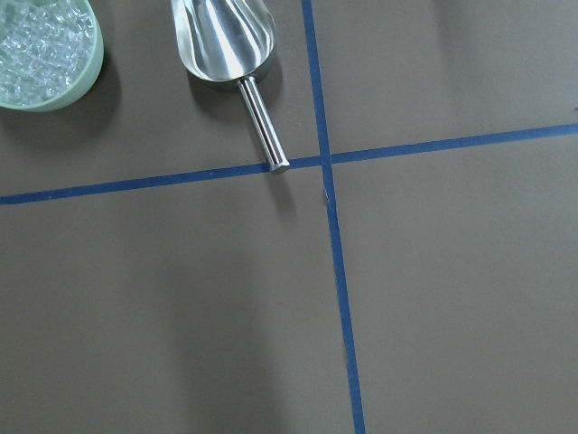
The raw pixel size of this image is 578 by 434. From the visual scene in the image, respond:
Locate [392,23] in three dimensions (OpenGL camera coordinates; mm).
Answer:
(106, 198, -432)

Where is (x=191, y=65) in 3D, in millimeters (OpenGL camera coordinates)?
(-95, 144, -400)

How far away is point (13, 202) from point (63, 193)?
54mm

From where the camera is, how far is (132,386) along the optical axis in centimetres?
41.3

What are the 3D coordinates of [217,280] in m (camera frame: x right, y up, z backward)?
(-0.073, -0.065, -0.418)

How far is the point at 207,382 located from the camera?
16.15 inches

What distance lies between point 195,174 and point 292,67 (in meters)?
0.149

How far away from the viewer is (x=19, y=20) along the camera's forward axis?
0.407m

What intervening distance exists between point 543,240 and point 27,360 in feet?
1.727

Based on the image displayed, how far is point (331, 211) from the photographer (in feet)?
1.376

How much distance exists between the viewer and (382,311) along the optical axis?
409 millimetres

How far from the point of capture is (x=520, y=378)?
1.309ft

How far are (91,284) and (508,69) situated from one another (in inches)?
18.75

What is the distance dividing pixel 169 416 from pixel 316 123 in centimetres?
32.6

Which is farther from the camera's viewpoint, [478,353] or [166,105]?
[166,105]

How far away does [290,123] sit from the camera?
0.428 meters

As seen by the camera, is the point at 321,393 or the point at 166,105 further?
the point at 166,105

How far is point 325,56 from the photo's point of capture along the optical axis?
1.417 feet

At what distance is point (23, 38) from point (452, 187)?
1.466 feet

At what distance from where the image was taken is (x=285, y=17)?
1.432 ft
